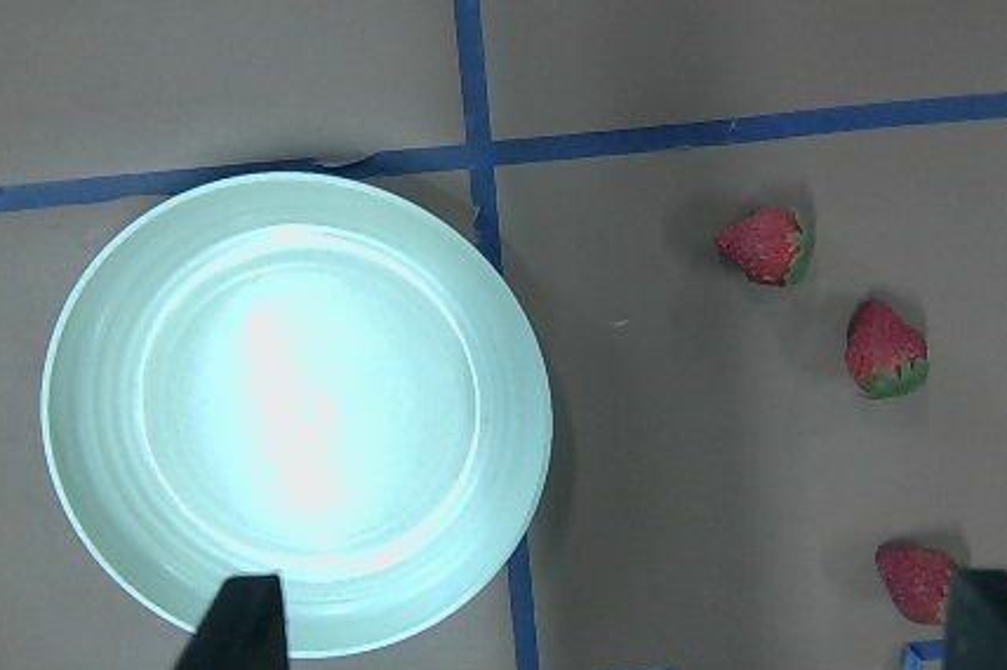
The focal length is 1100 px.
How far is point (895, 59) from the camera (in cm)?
43.0
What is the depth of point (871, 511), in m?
0.475
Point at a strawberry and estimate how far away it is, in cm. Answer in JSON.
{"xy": [768, 245], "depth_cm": 41.9}
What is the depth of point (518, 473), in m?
0.447
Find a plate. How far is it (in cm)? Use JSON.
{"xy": [297, 391], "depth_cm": 44.8}
